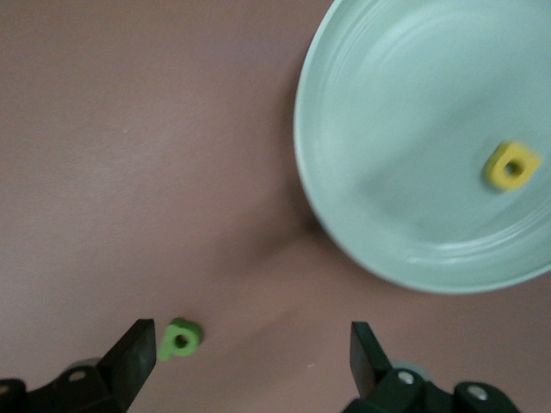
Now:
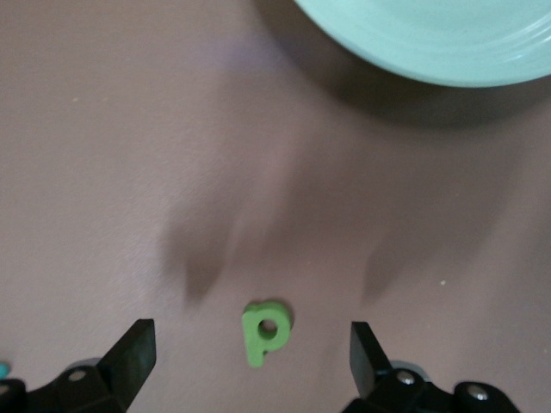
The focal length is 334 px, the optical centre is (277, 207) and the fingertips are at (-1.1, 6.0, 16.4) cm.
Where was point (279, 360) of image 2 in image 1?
[179, 361]
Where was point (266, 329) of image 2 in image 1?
[180, 340]
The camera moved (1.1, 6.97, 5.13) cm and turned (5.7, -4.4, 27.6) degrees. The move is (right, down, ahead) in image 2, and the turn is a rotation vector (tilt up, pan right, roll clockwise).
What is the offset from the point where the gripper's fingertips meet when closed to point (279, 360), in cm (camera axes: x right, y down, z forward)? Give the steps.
Same point in image 1: (179, 361)
Lens distortion: small
With the camera's turn undone = (179, 361) rotated by (-5.7, 4.4, -27.6) degrees = (294, 424)
Parallax in y = 424 − 360 = 64 px
Pixels from centre = 424 − 207 = 217 px
Depth = (focal length × move down − pixels from centre × move ahead) ÷ parallax = (334 × 6.97 − 217 × 5.13) ÷ 64 = (2327.98 − 1113.21) ÷ 64 = 1214.77 ÷ 64 = 19.0 cm
Right of the camera = (x − centre x) × depth ÷ focal length = (279 − 277) × 19.0 ÷ 334 = 0.1 cm
Down from the camera = (y − centre y) × depth ÷ focal length = (360 − 207) × 19.0 ÷ 334 = 8.7 cm
Offset = (right, down, depth) − fingertips = (0.1, 8.7, 19.0) − (-1.1, 6.0, 16.4) = (1.2, 2.7, 2.6) cm
Between the fingers? no
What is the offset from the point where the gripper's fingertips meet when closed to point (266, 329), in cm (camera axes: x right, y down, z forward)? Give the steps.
Same point in image 1: (180, 340)
Lens distortion: small
With the camera's turn undone = (180, 340) rotated by (-5.7, 4.4, -27.6) degrees = (285, 403)
Parallax in y = 403 − 329 = 74 px
Pixels from centre = 403 − 207 = 196 px
Depth = (focal length × move down − pixels from centre × move ahead) ÷ parallax = (334 × 6.97 − 196 × 5.13) ÷ 74 = (2327.98 − 1005.48) ÷ 74 = 1322.5 ÷ 74 = 17.9 cm
Right of the camera = (x − centre x) × depth ÷ focal length = (266 − 277) × 17.9 ÷ 334 = -0.6 cm
Down from the camera = (y − centre y) × depth ÷ focal length = (329 − 207) × 17.9 ÷ 334 = 6.5 cm
Offset = (right, down, depth) − fingertips = (-0.6, 6.5, 17.9) − (-1.1, 6.0, 16.4) = (0.5, 0.5, 1.5) cm
Between the fingers? maybe
